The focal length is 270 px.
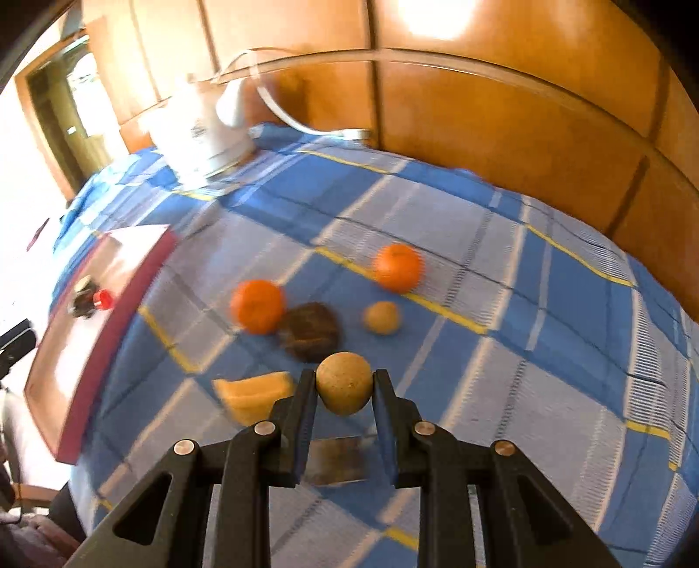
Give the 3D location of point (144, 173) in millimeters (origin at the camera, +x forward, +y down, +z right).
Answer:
(508, -353, -535)

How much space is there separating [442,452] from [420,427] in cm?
1.3

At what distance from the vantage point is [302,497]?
0.137 meters

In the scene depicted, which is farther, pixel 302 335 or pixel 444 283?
pixel 444 283

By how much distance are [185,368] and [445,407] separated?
0.203m

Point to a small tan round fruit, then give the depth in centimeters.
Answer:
(344, 388), 10.8 centimeters

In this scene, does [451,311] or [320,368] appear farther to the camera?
[451,311]

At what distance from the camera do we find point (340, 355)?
0.387ft

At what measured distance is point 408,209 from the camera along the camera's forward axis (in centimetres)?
27.0

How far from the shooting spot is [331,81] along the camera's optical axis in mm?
316

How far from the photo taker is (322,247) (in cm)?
24.9

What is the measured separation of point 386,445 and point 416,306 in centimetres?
14.3

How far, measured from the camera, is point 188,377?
0.186 m

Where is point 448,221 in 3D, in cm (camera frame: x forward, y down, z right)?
(25.5, -8.7, 10.9)

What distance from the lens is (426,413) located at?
0.532ft

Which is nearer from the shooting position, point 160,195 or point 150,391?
point 150,391

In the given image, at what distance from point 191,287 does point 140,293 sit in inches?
2.72

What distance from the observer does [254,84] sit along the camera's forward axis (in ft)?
0.925
